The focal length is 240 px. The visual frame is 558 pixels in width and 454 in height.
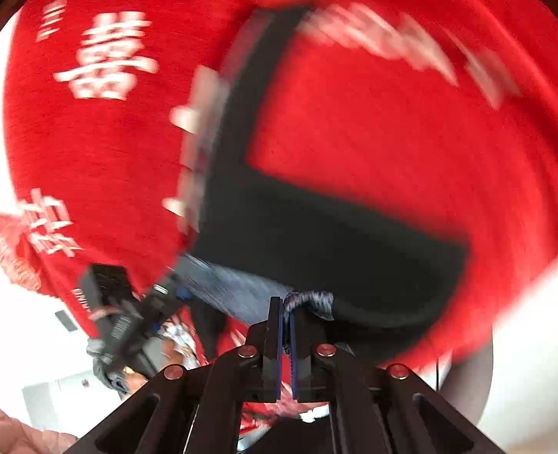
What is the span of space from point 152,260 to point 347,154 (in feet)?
1.973

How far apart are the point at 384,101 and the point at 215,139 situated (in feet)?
0.823

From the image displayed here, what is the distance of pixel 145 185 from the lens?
440 mm

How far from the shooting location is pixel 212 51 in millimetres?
301

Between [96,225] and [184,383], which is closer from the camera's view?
[184,383]

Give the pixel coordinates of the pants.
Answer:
(327, 243)

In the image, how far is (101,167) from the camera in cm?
37.8

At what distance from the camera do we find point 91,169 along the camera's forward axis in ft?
1.216

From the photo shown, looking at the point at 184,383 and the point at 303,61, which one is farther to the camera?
the point at 303,61

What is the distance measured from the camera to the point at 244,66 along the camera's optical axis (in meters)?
0.253

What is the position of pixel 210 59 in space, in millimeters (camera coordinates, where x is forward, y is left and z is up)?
(310, 114, 279)

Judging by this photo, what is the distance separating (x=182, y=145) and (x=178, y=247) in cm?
29.0

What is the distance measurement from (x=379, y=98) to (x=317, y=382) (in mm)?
180

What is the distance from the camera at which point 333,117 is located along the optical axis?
17.7 cm

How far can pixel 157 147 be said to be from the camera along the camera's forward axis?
0.393 meters

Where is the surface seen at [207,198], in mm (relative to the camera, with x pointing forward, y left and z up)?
(362, 113, 45)

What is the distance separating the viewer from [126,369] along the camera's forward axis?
168 mm
